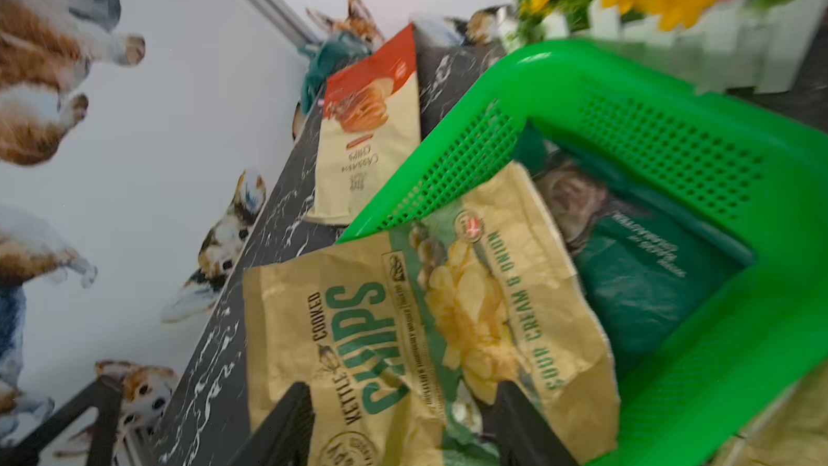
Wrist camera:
Q1. If a hook dragged the dark green bag at x=649, y=276 horizontally until it lined up with the picture's centre, would it move left or right?
A1. left

Q2. If the robot kept only the left half of the image, would the part of the green basket at x=810, y=229 still be visible?
A2. no

